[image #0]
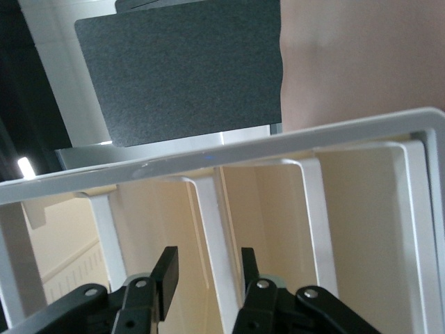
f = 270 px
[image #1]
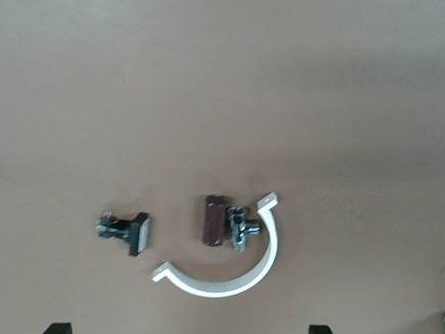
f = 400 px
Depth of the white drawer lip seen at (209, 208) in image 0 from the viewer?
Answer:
16.7 centimeters.
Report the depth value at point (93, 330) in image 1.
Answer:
58.3 centimeters.
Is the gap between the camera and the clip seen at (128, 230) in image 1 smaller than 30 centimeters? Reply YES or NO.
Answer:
NO.
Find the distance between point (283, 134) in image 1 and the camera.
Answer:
48.7 centimeters.
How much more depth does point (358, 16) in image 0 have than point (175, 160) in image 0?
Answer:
9.2 centimeters.
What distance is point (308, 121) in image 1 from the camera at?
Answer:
48.2 centimeters.
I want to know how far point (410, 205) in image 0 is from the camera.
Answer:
17.9 centimeters.
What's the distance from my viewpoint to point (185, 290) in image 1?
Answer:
56.0 centimeters.
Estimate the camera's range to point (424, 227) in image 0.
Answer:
17.5 centimeters.
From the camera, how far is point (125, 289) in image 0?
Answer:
11.6 centimeters.
